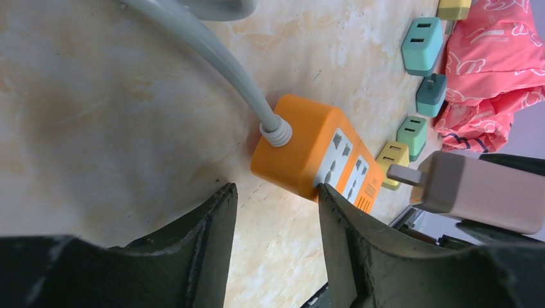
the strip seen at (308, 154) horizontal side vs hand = Right.
